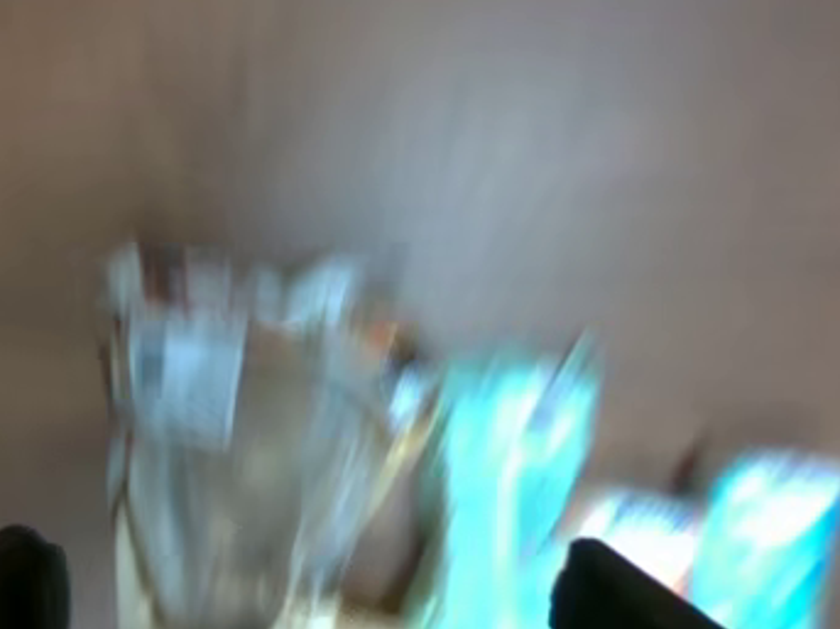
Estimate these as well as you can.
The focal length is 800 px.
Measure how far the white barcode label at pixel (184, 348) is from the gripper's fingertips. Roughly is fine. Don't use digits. twenty-two centimetres
